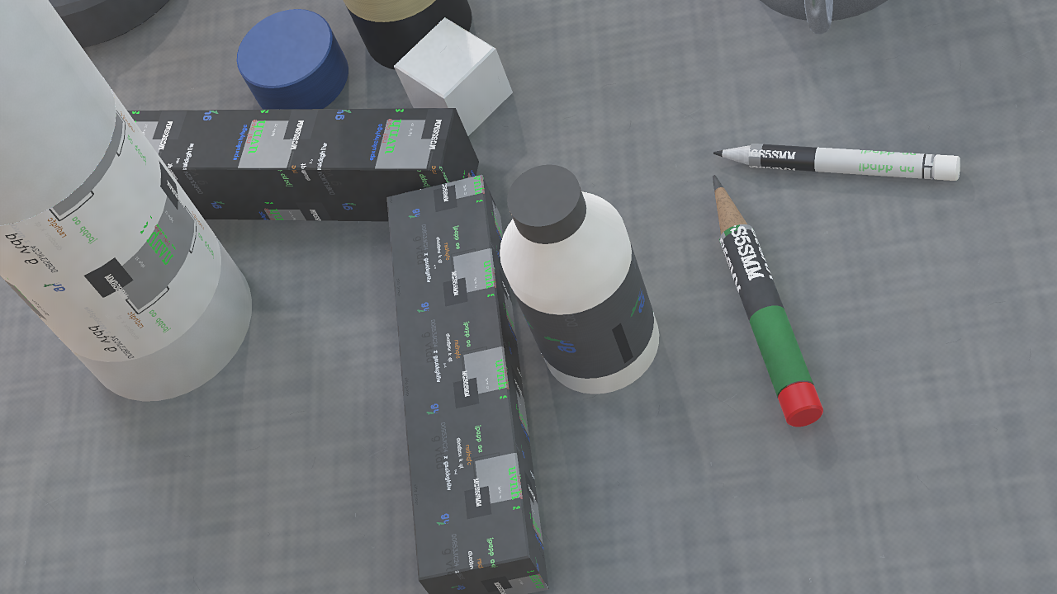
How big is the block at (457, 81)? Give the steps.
Actual size ≈ 5.1 cm
Edge pixels: (419, 42), (489, 114)
Apparent size = √((489 - 419)² + (114 - 42)²) = 100 px
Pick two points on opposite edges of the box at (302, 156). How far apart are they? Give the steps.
Actual size ≈ 5.7 cm
Edge pixels: (302, 109), (303, 219)
Apparent size = √((303 - 302)² + (219 - 109)²) = 110 px
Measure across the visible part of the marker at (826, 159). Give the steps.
Actual size ≈ 11.5 cm
Edge pixels: (713, 153), (960, 168)
Apparent size = √((960 - 713)² + (168 - 153)²) = 247 px
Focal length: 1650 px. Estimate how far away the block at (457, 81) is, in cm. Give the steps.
Depth = focal length × actual size / apparent size = 1650 × 5.1 / 100 = 84.2 cm
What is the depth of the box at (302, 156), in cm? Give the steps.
Depth = focal length × actual size / apparent size = 1650 × 5.7 / 110 = 85.5 cm
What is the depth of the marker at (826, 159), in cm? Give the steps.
Depth = focal length × actual size / apparent size = 1650 × 11.5 / 247 = 76.8 cm
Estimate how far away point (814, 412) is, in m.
0.705
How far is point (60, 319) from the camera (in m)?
0.740
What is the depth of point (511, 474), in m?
0.694
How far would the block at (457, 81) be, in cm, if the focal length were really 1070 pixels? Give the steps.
Depth = focal length × actual size / apparent size = 1070 × 5.1 / 100 = 54.6 cm
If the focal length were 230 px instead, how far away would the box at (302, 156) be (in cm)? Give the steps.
Depth = focal length × actual size / apparent size = 230 × 5.7 / 110 = 11.9 cm
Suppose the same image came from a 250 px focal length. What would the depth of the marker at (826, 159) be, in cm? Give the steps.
Depth = focal length × actual size / apparent size = 250 × 11.5 / 247 = 11.6 cm
